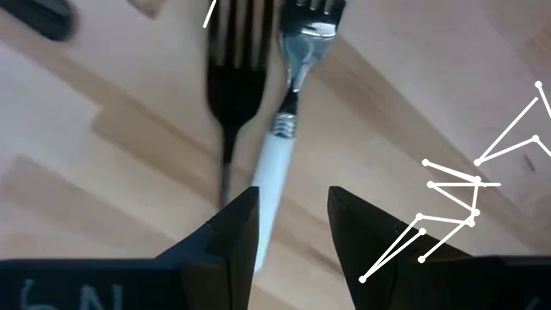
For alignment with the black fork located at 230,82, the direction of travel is left.
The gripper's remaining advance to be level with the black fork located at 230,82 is 2.8 cm.
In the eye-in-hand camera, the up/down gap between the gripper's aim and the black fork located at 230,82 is 4.2 cm up.
